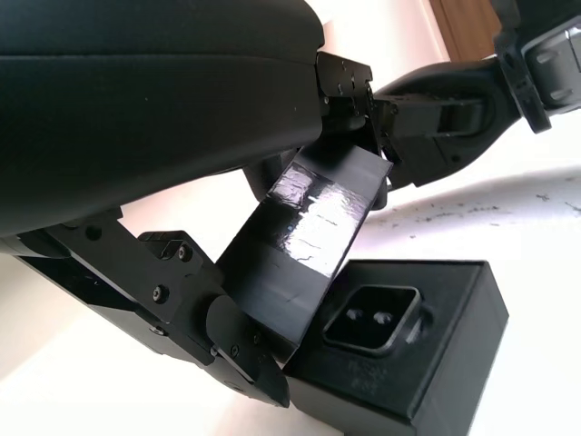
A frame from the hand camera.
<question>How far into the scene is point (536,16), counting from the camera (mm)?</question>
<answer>228</answer>
